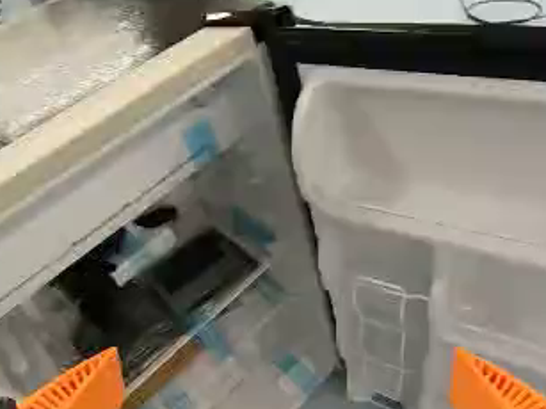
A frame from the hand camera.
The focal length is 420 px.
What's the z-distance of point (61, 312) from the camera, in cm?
72.2
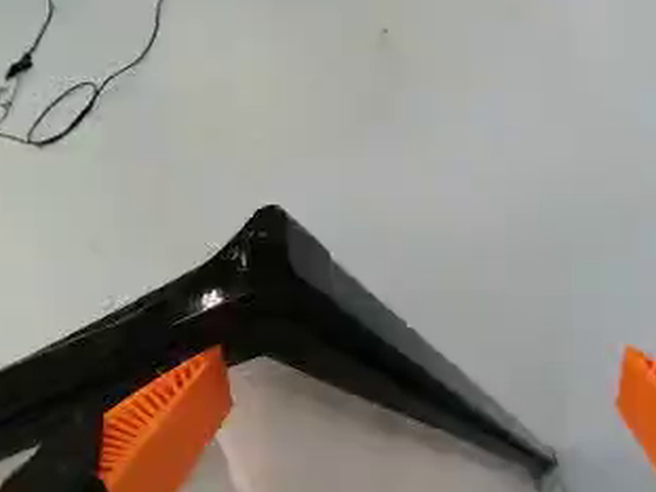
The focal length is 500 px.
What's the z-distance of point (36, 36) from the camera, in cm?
261.5
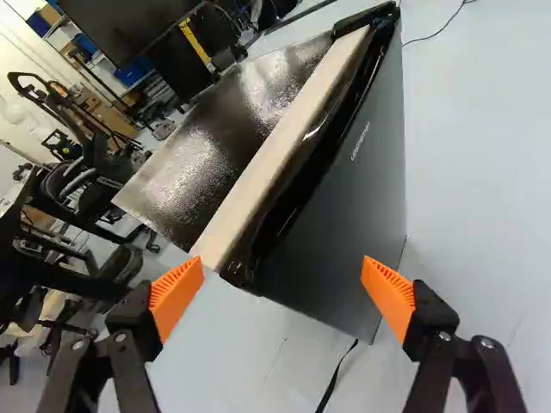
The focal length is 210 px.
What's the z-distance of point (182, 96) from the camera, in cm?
348.0
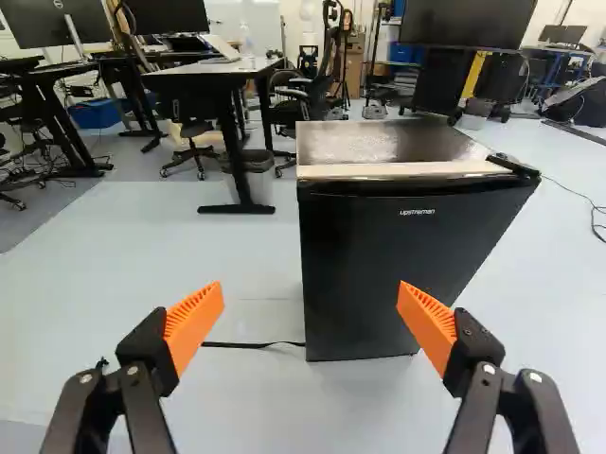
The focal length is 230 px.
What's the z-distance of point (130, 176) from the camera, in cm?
213.9
